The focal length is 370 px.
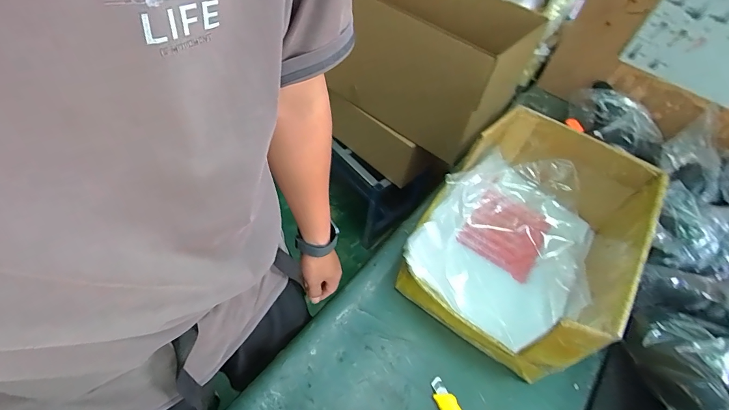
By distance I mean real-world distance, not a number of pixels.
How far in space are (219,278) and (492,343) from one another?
466 mm

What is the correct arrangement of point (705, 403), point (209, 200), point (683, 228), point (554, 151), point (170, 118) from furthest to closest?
point (554, 151), point (683, 228), point (705, 403), point (209, 200), point (170, 118)

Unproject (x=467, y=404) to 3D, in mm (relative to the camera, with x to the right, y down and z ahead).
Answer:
(168, 325, 605)

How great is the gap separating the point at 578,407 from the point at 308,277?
1.667 feet

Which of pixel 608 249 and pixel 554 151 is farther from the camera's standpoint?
pixel 554 151

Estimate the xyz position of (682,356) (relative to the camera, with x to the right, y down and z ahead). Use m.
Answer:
(0.509, 0.242, 0.594)

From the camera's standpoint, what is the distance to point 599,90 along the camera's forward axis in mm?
1000

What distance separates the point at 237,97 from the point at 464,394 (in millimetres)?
594

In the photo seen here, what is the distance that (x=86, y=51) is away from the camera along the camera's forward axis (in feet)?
0.509

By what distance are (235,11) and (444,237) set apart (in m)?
0.604

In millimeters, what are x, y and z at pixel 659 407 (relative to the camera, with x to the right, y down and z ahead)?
(470, 322, 590)

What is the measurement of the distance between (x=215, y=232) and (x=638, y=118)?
3.375 feet

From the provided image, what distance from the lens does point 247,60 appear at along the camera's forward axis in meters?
0.220

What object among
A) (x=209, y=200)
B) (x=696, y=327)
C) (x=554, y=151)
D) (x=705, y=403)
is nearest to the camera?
(x=209, y=200)

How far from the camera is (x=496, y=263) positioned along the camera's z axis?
73.7cm

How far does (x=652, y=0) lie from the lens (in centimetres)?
84.9

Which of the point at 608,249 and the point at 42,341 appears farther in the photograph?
the point at 608,249

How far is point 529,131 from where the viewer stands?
747 mm

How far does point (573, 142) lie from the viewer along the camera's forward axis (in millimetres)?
772

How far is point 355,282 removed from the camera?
0.711 metres

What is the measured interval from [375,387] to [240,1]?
59.1cm

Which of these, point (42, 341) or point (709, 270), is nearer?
point (42, 341)

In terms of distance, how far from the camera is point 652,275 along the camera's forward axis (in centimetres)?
65.3
